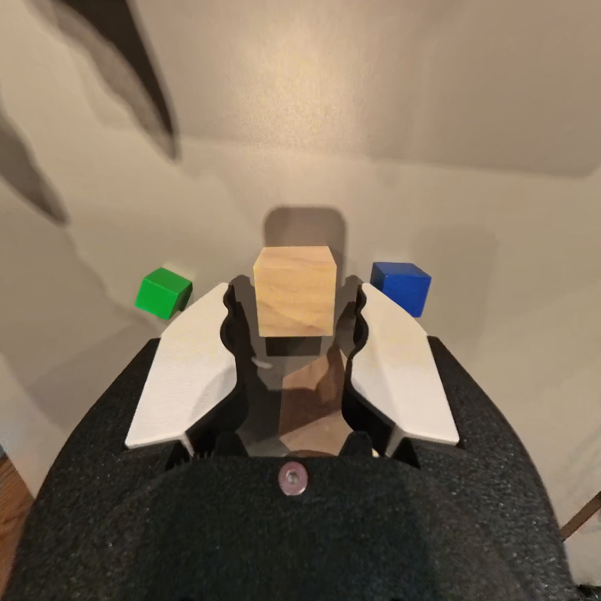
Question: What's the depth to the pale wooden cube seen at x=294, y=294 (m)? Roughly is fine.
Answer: approximately 0.12 m

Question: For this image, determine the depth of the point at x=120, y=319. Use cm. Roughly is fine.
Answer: approximately 17 cm

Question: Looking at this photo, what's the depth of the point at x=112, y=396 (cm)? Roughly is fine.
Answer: approximately 7 cm

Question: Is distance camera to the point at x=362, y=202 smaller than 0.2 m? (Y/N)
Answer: Y

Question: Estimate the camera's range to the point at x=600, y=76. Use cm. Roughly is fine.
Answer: approximately 12 cm

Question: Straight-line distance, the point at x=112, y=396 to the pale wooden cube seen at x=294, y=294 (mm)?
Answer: approximately 77 mm

